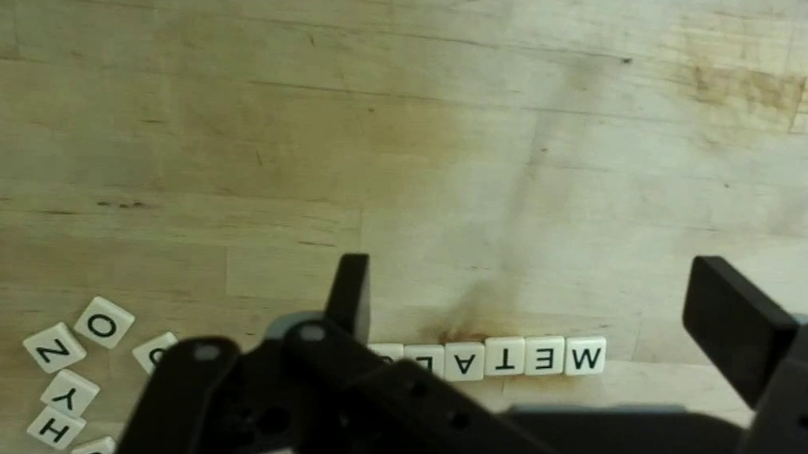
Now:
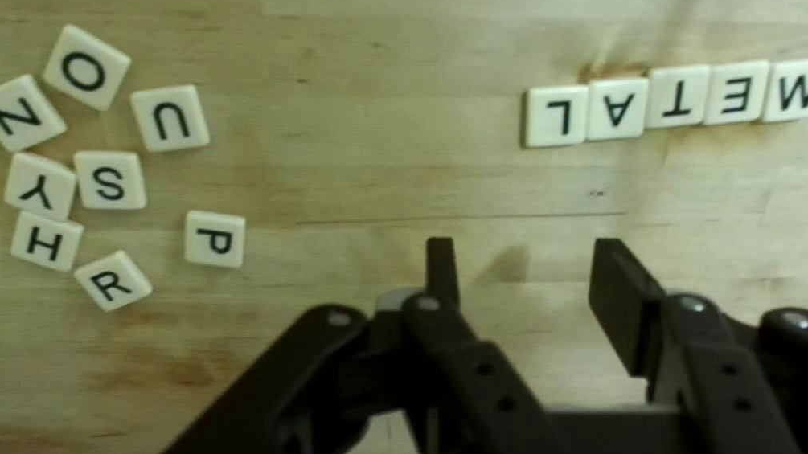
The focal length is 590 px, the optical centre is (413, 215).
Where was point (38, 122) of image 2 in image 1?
[67, 353]
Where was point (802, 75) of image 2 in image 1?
[587, 349]
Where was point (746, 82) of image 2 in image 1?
[550, 351]
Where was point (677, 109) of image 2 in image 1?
[505, 365]
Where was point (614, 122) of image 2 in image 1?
[463, 371]
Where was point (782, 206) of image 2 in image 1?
hidden
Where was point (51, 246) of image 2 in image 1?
[59, 432]
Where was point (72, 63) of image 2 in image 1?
[95, 320]
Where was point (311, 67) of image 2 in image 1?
[257, 326]
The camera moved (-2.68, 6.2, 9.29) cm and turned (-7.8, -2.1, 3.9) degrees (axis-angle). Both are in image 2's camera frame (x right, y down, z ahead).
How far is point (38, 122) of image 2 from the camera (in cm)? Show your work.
Same point in image 1: (67, 353)
Lens distortion: small
With the camera's turn undone = (67, 353) rotated by (7.8, 2.1, -3.9) degrees = (110, 290)
Parallax in y = 290 − 122 = 168 px
Pixels from centre = 290 − 215 = 75 px
Depth = (focal length × move down − pixels from centre × move ahead) ÷ parallax = (590 × 6.2 − 75 × 9.29) ÷ 168 = (3658 − 696.75) ÷ 168 = 2961.25 ÷ 168 = 17.6 cm
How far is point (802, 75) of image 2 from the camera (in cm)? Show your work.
Same point in image 1: (587, 349)
Lens distortion: small
With the camera's turn undone = (587, 349) rotated by (7.8, 2.1, -3.9) degrees = (613, 255)
Parallax in x = 613 − 802 = -189 px
Pixels from centre = 613 − 413 = 200 px
Depth = (focal length × move right − pixels from centre × move ahead) ÷ parallax = (590 × (-2.68) − 200 × 9.29) ÷ (-189) = (-1581.2 − 1858) ÷ (-189) = -3439.2 ÷ (-189) = 18.2 cm
